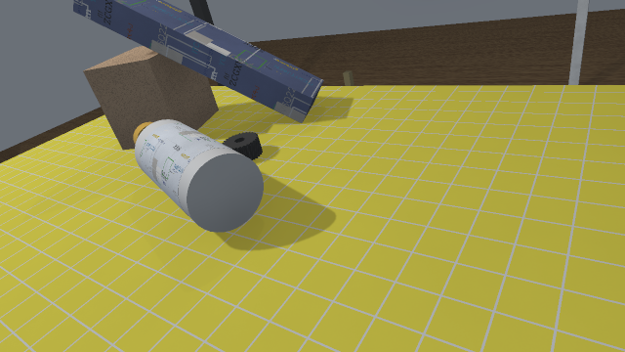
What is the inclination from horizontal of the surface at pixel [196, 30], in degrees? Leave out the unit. 35
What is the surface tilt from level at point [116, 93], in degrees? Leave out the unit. 90
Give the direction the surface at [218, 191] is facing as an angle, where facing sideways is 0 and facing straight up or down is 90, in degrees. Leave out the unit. 0
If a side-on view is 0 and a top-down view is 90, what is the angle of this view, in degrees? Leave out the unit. 29
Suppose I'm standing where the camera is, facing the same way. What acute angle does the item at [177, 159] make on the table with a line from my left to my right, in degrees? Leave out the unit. 52
